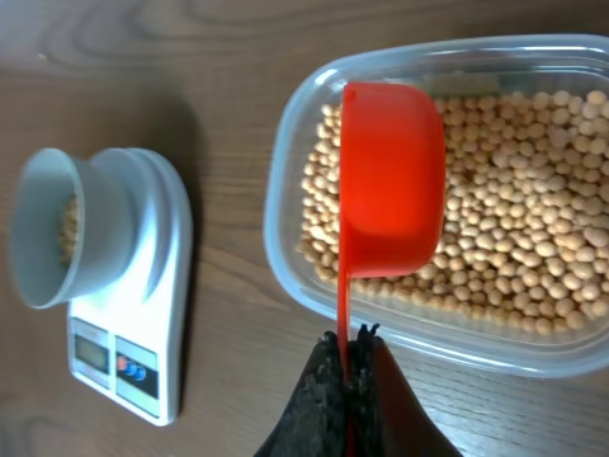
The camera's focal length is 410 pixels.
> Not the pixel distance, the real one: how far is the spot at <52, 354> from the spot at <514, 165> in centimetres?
51.3cm
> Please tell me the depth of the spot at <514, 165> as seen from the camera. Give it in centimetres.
16.0cm
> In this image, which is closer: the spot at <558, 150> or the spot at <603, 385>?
The spot at <558, 150>
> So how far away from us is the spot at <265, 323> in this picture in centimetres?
29.6cm
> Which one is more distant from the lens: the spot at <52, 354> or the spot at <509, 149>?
The spot at <52, 354>
